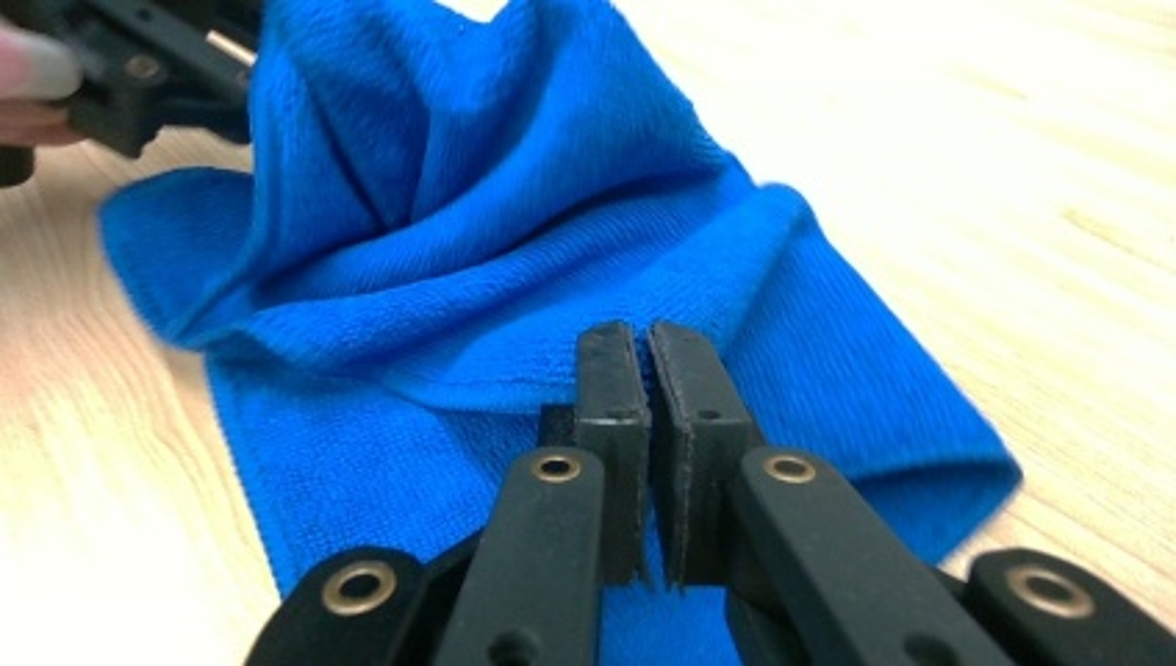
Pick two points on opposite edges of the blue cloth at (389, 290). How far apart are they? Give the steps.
Physical span ≈ 20.7 cm
Edges: (133, 304), (850, 267)
Span in the image = √((850 - 133)² + (304 - 267)²) = 718 px
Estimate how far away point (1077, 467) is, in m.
0.145
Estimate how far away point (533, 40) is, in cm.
15.5
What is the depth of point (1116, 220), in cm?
19.2
